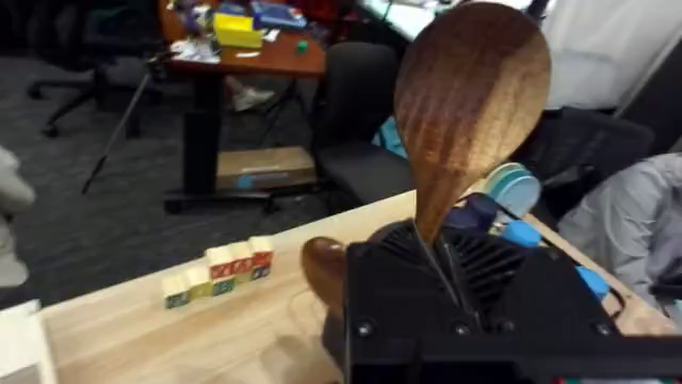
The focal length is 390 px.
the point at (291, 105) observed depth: 291 centimetres
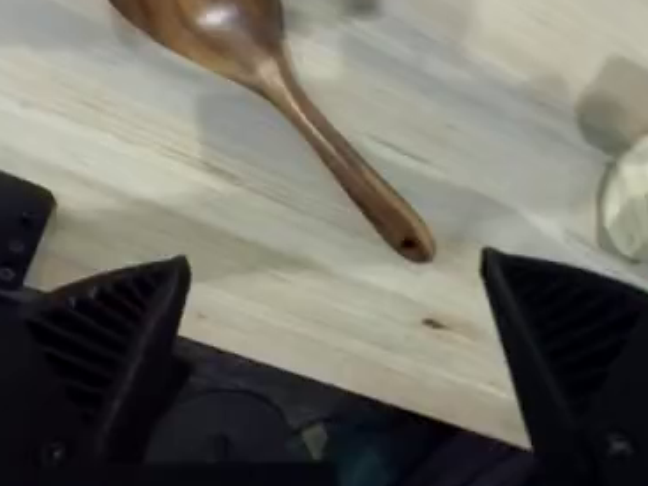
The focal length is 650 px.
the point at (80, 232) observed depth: 36 centimetres
